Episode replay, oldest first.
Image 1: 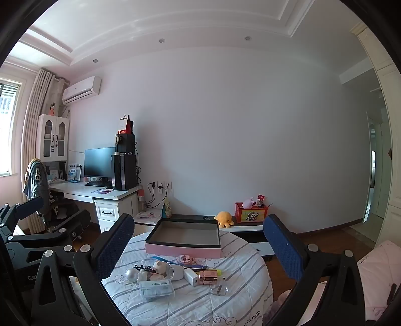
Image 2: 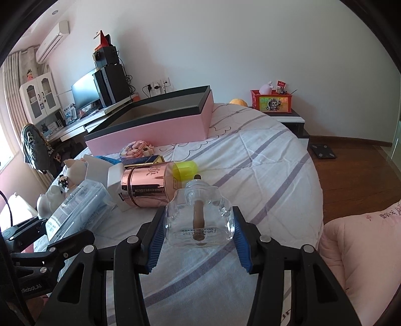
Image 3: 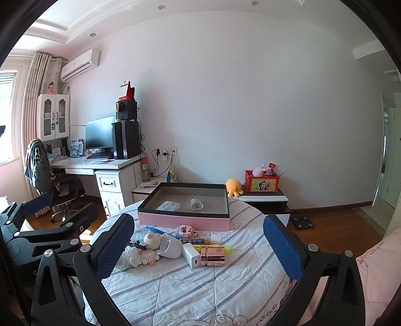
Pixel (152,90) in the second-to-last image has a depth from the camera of 1.33 metres.
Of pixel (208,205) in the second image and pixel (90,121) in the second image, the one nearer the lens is pixel (208,205) in the second image.
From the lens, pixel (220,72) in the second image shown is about 1.15 metres away.
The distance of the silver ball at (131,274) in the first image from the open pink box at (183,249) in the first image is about 0.21 metres.
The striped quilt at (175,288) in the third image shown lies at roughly 0.24 metres from the camera.
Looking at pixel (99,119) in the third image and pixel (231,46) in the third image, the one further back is pixel (99,119) in the third image.
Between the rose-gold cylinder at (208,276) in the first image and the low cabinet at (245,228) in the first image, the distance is 1.14 metres.
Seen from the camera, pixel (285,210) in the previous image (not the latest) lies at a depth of 0.12 metres.
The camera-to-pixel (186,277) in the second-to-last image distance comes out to 0.09 metres.
